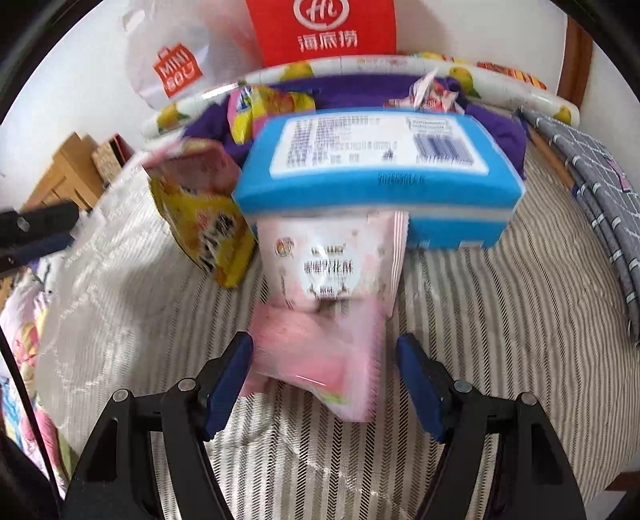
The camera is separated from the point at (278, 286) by 129 mm.
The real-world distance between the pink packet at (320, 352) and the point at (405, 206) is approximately 81 mm.
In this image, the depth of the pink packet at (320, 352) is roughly 105 mm.
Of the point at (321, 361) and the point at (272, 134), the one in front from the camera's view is the point at (321, 361).
